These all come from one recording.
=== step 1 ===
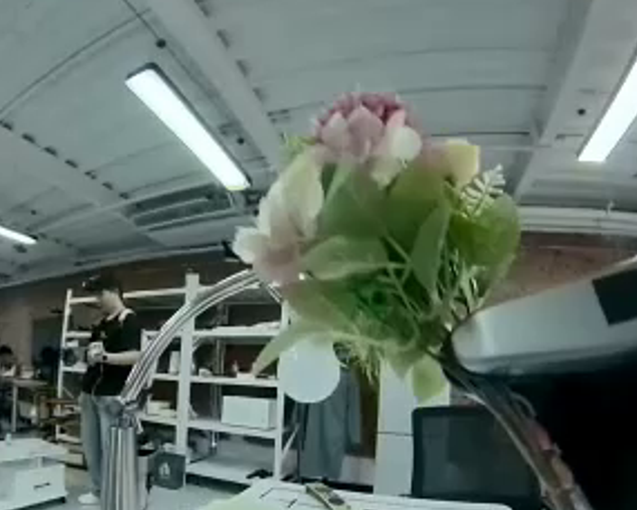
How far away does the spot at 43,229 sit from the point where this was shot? roughly 3.5 m
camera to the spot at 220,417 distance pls roughly 2.8 m
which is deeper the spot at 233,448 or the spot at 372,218 the spot at 233,448
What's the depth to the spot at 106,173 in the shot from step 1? roughly 2.9 m
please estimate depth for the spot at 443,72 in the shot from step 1 roughly 2.0 m
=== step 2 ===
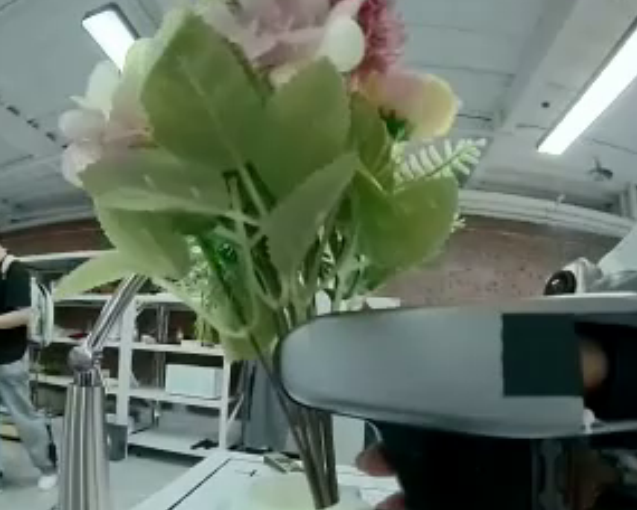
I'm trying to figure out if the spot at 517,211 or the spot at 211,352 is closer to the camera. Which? the spot at 211,352
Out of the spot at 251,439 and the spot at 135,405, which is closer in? the spot at 251,439
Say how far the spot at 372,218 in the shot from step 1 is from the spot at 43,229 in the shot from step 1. roughly 4.8 m
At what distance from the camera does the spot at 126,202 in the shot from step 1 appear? roughly 3.1 m
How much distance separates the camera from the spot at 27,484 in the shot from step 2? roughly 1.3 m
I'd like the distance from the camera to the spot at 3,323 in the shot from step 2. roughly 1.3 m
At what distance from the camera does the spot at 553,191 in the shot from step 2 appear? roughly 3.2 m
